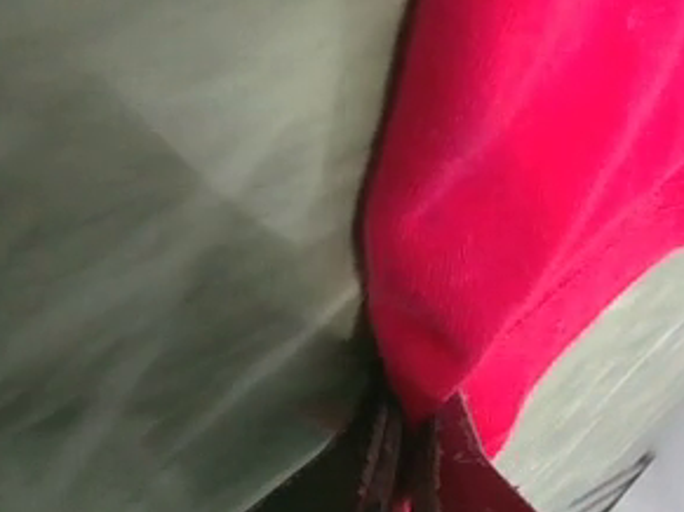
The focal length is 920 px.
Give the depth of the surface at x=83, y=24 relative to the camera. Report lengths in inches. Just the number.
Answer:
2.6
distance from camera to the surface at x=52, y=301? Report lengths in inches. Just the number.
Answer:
3.3
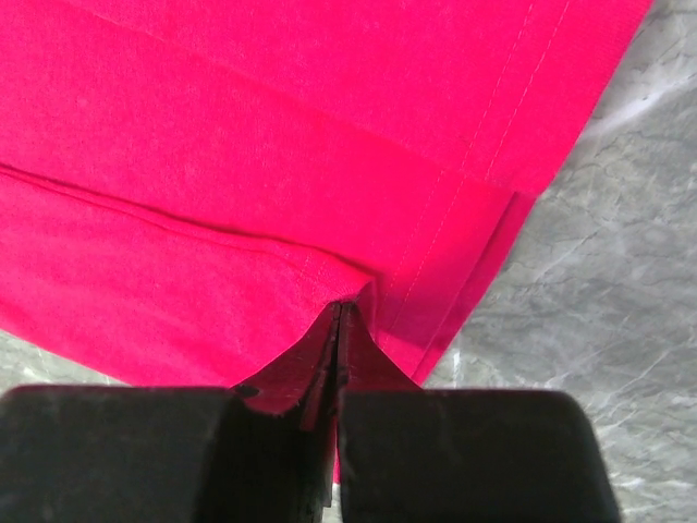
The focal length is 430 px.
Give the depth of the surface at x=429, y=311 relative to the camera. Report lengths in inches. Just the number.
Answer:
5.7
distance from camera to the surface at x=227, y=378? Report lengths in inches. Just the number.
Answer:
7.4
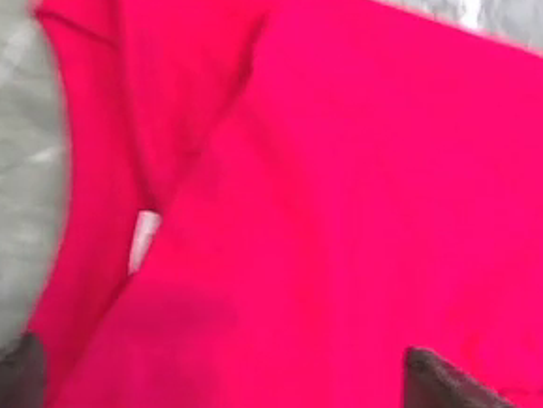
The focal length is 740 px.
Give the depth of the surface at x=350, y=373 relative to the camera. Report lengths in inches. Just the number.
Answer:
12.4
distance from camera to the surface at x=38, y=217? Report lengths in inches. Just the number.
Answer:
10.3
